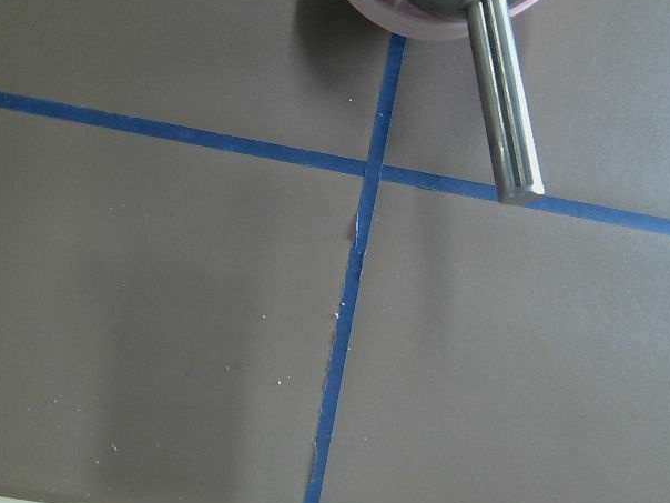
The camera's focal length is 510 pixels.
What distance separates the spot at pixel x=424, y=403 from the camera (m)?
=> 0.331
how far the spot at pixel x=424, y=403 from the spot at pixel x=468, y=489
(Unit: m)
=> 0.063
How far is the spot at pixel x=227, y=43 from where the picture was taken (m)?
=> 0.324
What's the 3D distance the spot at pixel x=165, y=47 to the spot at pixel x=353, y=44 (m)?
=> 0.119
